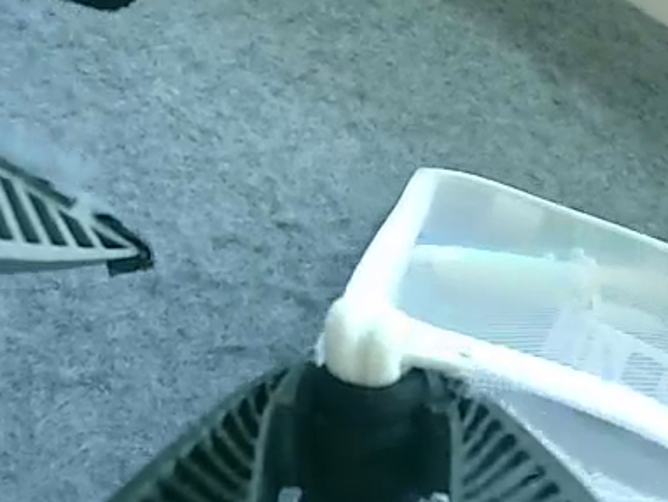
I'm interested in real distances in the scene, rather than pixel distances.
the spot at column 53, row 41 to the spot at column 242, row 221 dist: 12.5 centimeters
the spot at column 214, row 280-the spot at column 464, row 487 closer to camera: the spot at column 464, row 487
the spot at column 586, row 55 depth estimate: 43.7 centimeters
